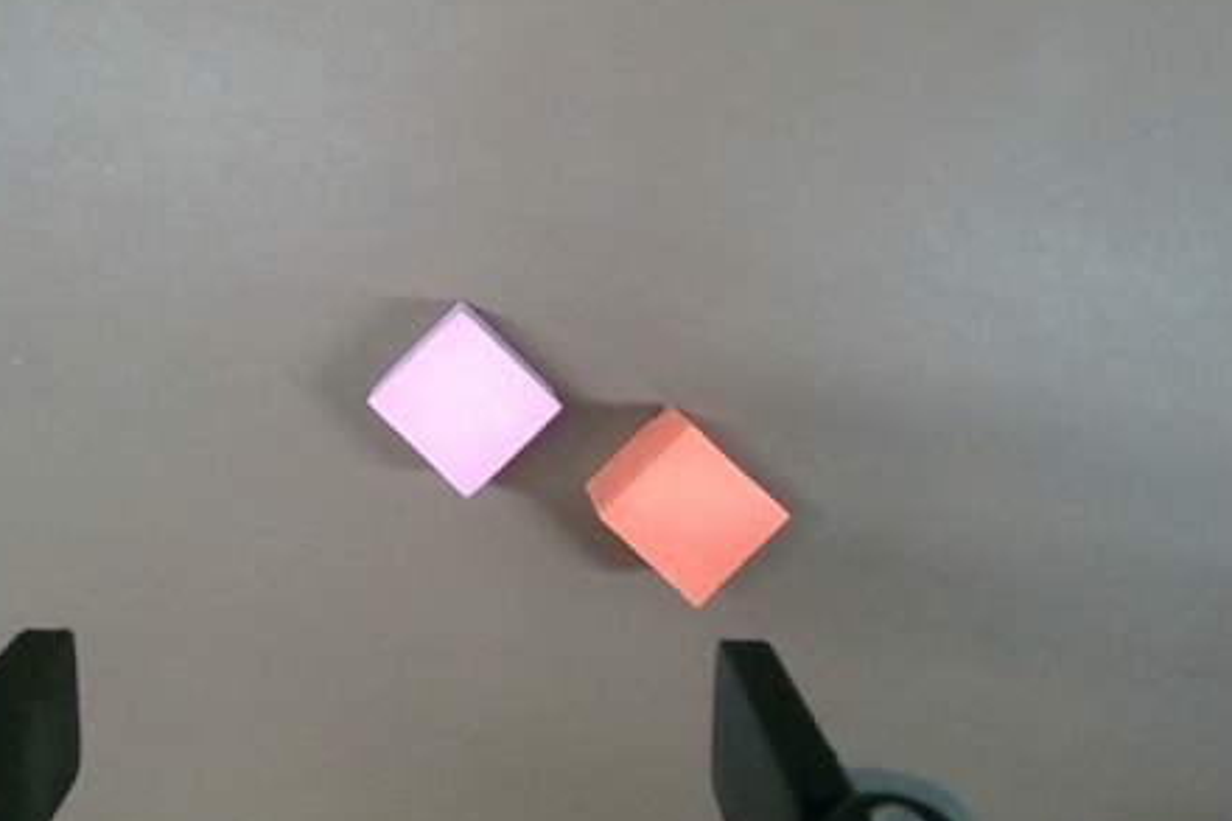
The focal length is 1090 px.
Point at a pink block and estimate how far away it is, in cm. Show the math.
Position in the image: (460, 399)
Opposite edges: (413, 348), (517, 453)
Apparent span = √((517 - 413)² + (453 - 348)²) = 148 px
True span ≈ 6.6 cm
Distance = focal length × true span / apparent span = 1090 × 6.6 / 148 = 48.6 cm
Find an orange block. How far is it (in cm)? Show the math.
Position in the image: (670, 491)
Opposite edges: (638, 551), (730, 460)
Apparent span = √((730 - 638)² + (551 - 460)²) = 129 px
True span ≈ 5.8 cm
Distance = focal length × true span / apparent span = 1090 × 5.8 / 129 = 49.0 cm
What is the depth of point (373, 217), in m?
0.540
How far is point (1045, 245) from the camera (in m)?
0.538
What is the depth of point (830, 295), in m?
0.540
